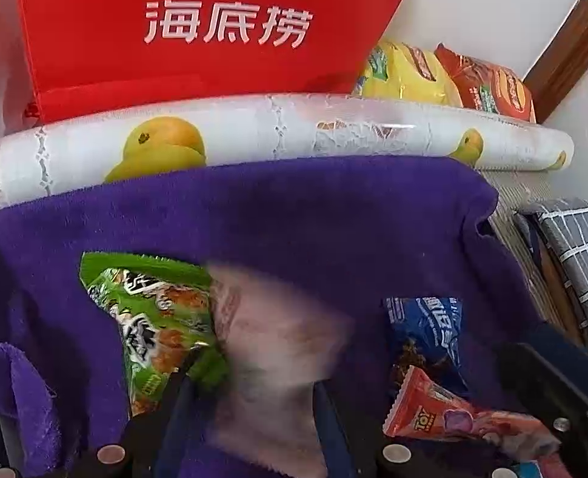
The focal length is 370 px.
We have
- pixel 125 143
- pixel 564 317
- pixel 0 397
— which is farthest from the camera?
pixel 564 317

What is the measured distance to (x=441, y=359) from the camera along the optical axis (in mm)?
193

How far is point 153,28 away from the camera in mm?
170

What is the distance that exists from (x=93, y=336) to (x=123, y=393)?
3.2 cm

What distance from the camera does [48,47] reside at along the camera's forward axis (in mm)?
148

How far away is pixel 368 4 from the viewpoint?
0.201 m

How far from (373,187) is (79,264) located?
18.5cm

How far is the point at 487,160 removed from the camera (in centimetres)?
32.2

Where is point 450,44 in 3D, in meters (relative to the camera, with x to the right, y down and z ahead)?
(0.214, -0.265, 0.422)

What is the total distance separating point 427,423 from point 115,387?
15.7cm

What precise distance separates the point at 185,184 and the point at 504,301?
23.2 cm

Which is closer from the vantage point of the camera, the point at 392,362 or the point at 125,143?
the point at 125,143

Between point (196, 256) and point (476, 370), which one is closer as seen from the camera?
point (196, 256)

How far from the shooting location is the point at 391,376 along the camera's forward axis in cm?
19.3

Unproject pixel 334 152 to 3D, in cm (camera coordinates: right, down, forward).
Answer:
(2.6, -5.4, 22.6)

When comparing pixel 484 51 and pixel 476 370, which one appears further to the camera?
pixel 484 51

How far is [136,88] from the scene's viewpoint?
199 millimetres

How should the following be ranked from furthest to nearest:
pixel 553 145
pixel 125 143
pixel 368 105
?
pixel 553 145 > pixel 368 105 > pixel 125 143

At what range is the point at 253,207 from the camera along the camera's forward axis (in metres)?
0.208

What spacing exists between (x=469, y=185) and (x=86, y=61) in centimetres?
27.2

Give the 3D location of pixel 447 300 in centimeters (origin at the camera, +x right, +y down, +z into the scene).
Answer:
(9.4, 3.5, 21.1)

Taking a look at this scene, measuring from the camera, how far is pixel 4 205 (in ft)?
0.457

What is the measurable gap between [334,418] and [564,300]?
0.327 meters
